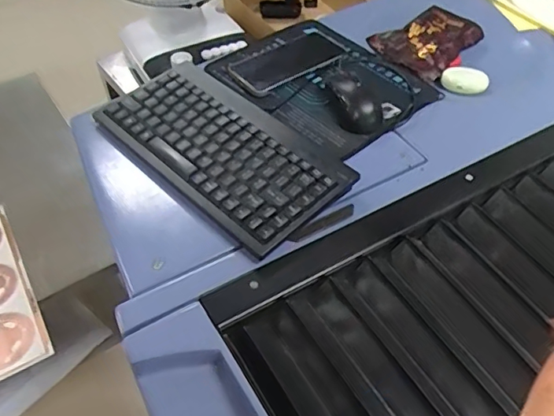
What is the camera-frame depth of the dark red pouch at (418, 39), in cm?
80.3
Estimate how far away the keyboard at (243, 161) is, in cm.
60.1
